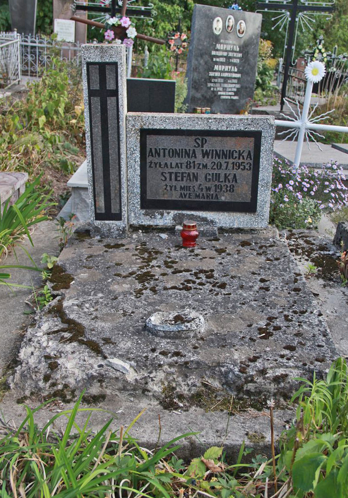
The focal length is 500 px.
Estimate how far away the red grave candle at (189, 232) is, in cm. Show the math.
Edge pixels: (189, 220), (189, 247)
Real span ≈ 19.4 cm
Span in pixels = 247 − 220 = 27 px
Distance from the camera = focal length × real span / span in pixels = 500 × 19.4 / 27 = 359.3 cm
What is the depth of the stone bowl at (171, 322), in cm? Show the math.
Edge pixels: (144, 326), (204, 322)
Real span ≈ 30.6 cm
Span in pixels = √((204 − 144)² + (326 − 322)²) = 60 px
Distance from the camera = focal length × real span / span in pixels = 500 × 30.6 / 60 = 255.0 cm
